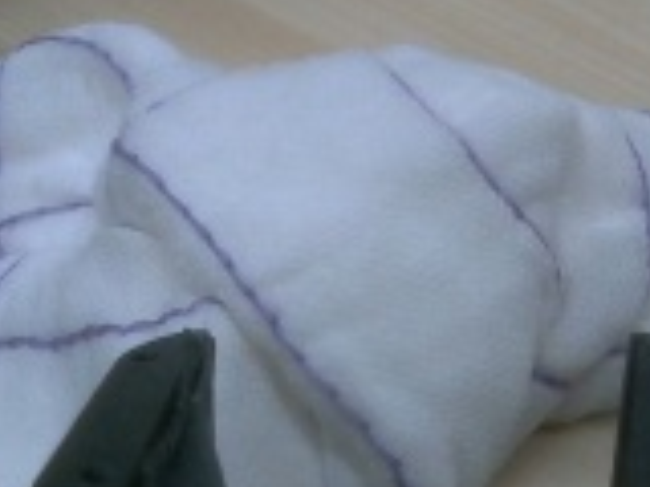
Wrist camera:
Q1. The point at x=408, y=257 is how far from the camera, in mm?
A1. 126 mm.

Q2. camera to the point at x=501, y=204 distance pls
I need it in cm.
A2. 13.3 cm.

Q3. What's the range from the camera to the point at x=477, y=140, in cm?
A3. 13.5 cm.

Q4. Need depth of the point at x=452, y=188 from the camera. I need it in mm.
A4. 131 mm.

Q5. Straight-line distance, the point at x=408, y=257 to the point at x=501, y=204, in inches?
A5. 0.7 in.

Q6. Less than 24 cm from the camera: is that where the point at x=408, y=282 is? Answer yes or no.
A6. Yes.

